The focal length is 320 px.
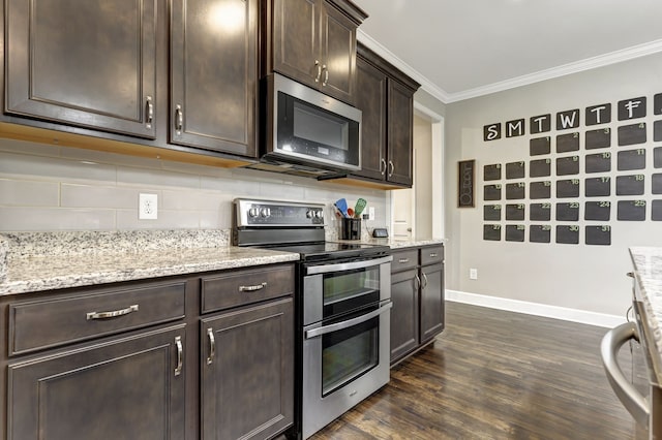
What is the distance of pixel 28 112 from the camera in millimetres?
1052

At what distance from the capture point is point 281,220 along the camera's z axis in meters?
2.08

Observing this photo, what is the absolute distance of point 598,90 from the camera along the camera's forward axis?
10.7 feet

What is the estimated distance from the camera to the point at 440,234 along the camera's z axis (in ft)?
13.8

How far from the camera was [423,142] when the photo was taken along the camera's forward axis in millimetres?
4559

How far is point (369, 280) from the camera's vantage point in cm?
191

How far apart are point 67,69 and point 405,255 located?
6.61 ft

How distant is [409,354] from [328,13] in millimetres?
2331

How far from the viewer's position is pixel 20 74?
103 centimetres

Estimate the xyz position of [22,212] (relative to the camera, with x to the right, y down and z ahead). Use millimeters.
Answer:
(-1213, -30, 1273)

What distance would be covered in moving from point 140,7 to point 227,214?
1027 mm

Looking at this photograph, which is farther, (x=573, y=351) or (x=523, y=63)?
(x=523, y=63)

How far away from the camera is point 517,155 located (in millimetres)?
3721

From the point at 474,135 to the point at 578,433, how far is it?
329 centimetres

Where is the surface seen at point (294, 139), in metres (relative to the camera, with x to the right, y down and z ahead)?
(-0.20, -0.44, 1.76)

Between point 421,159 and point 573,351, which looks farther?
point 421,159

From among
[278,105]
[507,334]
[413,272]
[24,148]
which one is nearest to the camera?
[24,148]

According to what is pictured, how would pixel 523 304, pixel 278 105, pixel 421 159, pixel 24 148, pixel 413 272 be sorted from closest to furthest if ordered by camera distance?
pixel 24 148
pixel 278 105
pixel 413 272
pixel 523 304
pixel 421 159

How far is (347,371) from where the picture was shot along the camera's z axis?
176cm

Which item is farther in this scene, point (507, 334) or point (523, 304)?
point (523, 304)

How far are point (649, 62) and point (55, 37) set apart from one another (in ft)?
14.6

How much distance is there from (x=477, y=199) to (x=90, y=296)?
4012 millimetres

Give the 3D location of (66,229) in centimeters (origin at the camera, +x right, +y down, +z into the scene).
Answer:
(-111, 4, 136)
